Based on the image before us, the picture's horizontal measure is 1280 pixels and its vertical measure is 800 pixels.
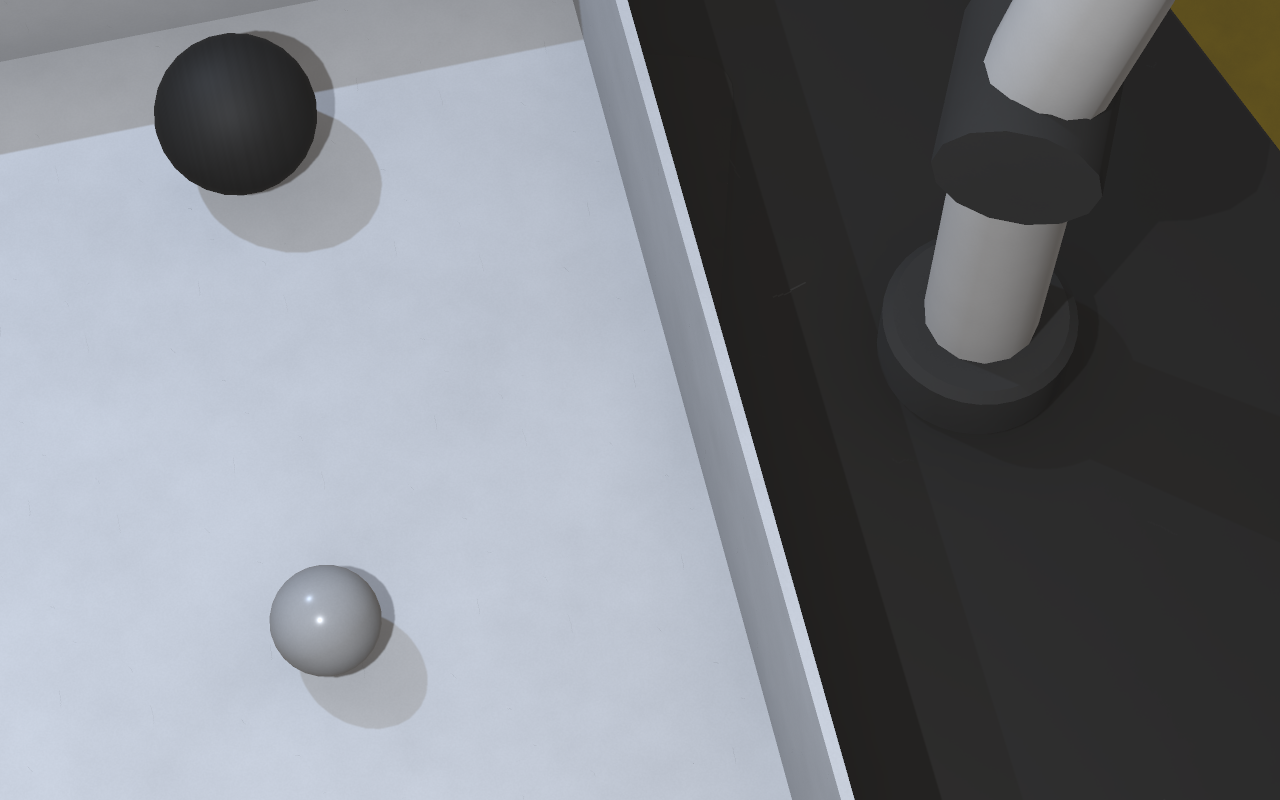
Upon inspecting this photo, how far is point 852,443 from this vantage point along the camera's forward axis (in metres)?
1.187

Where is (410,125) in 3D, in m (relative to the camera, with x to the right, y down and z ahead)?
(-0.098, -0.117, 1.247)

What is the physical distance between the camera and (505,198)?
123.2cm

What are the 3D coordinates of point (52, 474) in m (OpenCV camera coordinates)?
(-0.235, 0.030, 1.174)

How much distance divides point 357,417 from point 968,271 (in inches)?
10.15

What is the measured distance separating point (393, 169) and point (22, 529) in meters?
0.218

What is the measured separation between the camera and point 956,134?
1005 millimetres

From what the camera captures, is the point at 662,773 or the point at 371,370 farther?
the point at 371,370

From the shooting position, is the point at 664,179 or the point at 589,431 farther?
the point at 589,431

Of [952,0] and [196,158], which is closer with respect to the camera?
[196,158]

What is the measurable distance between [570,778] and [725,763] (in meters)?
0.060

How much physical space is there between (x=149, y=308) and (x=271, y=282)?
0.168 ft

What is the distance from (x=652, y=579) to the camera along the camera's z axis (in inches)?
45.53

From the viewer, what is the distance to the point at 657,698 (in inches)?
44.67

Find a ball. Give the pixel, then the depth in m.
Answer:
[325,620], 1.104 m

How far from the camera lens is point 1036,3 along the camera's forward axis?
0.957m

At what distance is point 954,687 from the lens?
114.1 centimetres

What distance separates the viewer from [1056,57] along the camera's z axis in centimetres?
96.6
